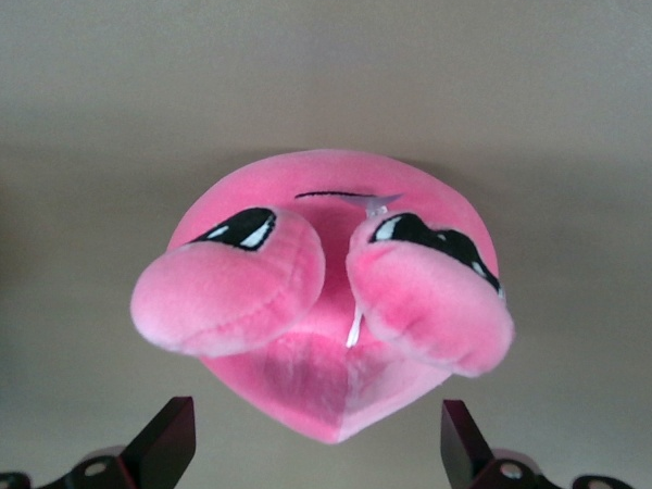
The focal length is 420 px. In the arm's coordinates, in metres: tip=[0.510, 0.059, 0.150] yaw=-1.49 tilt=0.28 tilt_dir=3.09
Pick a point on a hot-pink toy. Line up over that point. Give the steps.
Hot-pink toy: pixel (329, 281)
Going straight down, the gripper lands at: (323, 400)
Gap right in the image ≈ 0.003 m
Gap up in the image ≈ 0.055 m
Image right, in the arm's axes = (cos(yaw), sin(yaw)) = (cos(-1.49), sin(-1.49)) = (0.081, -0.997)
Image up, in the arm's axes = (-sin(yaw), cos(yaw)) = (0.997, 0.081)
Move = gap right × image right + gap up × image up = 0.003 × (0.081, -0.997) + 0.055 × (0.997, 0.081) = (0.055, 0.001) m
Goal = tip + move = (0.510, 0.059) + (0.055, 0.001) = (0.565, 0.060) m
Length of the move = √(0.055² + 0.001²) = 0.055 m
Lined up before the move (within 0.02 m)? 0.055 ≥ 0.02, so no
